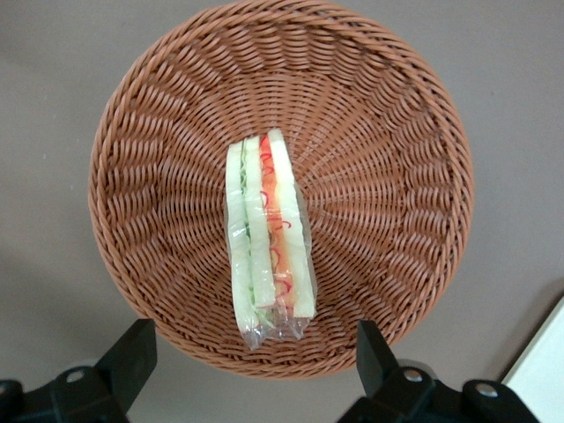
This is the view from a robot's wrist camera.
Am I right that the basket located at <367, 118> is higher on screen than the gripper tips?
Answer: Yes.
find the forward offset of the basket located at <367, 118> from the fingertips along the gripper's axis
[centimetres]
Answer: 14.0 centimetres.
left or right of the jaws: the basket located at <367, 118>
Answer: Right.
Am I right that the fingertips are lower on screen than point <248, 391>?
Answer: No.
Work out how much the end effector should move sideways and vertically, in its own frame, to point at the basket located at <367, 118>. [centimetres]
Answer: Right 8.1 centimetres / up 11.2 centimetres.
